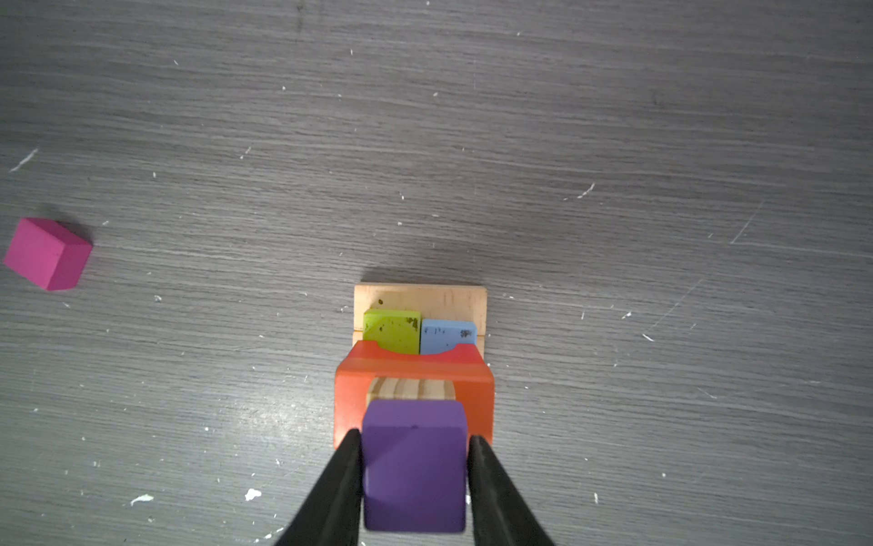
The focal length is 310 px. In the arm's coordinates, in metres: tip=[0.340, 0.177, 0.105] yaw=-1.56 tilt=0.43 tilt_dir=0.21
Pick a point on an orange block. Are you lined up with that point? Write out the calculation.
Orange block: pixel (459, 366)
Going straight down, the gripper lands at: (417, 448)
Offset right in the image: about 0.014 m
Offset up in the image: about 0.015 m
Image right, in the arm's axes = (cos(yaw), sin(yaw)) = (cos(-1.56), sin(-1.56)) = (0.011, -1.000)
Image up, in the arm's axes = (-sin(yaw), cos(yaw)) = (1.000, 0.011)
Move = offset right * image right + offset up * image up = 0.014 * (0.011, -1.000) + 0.015 * (1.000, 0.011) = (0.015, -0.014) m
Target = tip + move = (0.340, 0.177) + (0.015, -0.014) = (0.355, 0.163) m
Length of the move = sqrt(0.015^2 + (-0.014)^2) = 0.021 m
Lined up (within 0.02 m)? 0.021 >= 0.02, so no
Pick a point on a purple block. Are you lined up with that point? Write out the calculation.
Purple block: pixel (413, 435)
Going straight down, the gripper lands at: (417, 448)
Offset right in the image: about 0.000 m
Offset up in the image: about 0.010 m
Image right, in the arm's axes = (cos(yaw), sin(yaw)) = (cos(-1.56), sin(-1.56)) = (0.011, -1.000)
Image up, in the arm's axes = (-sin(yaw), cos(yaw)) = (1.000, 0.011)
Move = offset right * image right + offset up * image up = 0.000 * (0.011, -1.000) + 0.010 * (1.000, 0.011) = (0.010, 0.000) m
Target = tip + move = (0.340, 0.177) + (0.010, 0.000) = (0.350, 0.177) m
Length of the move = sqrt(0.010^2 + 0.000^2) = 0.010 m
Lined up (within 0.02 m)? 0.010 < 0.02, so yes
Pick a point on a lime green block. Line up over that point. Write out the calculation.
Lime green block: pixel (392, 328)
Going straight down, the gripper lands at: (417, 448)
Offset right in the image: about -0.018 m
Offset up in the image: about 0.022 m
Image right, in the arm's axes = (cos(yaw), sin(yaw)) = (cos(-1.56), sin(-1.56)) = (0.011, -1.000)
Image up, in the arm's axes = (-sin(yaw), cos(yaw)) = (1.000, 0.011)
Move = offset right * image right + offset up * image up = -0.018 * (0.011, -1.000) + 0.022 * (1.000, 0.011) = (0.022, 0.018) m
Target = tip + move = (0.340, 0.177) + (0.022, 0.018) = (0.362, 0.195) m
Length of the move = sqrt(0.022^2 + 0.018^2) = 0.028 m
Lined up before the move (within 0.02 m)? 0.028 >= 0.02, so no
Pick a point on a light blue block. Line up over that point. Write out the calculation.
Light blue block: pixel (444, 334)
Going straight down, the gripper lands at: (417, 448)
Offset right in the image: about 0.008 m
Offset up in the image: about 0.019 m
Image right, in the arm's axes = (cos(yaw), sin(yaw)) = (cos(-1.56), sin(-1.56)) = (0.011, -1.000)
Image up, in the arm's axes = (-sin(yaw), cos(yaw)) = (1.000, 0.011)
Move = offset right * image right + offset up * image up = 0.008 * (0.011, -1.000) + 0.019 * (1.000, 0.011) = (0.019, -0.008) m
Target = tip + move = (0.340, 0.177) + (0.019, -0.008) = (0.359, 0.169) m
Length of the move = sqrt(0.019^2 + (-0.008)^2) = 0.021 m
Lined up before the move (within 0.02 m)? 0.021 >= 0.02, so no
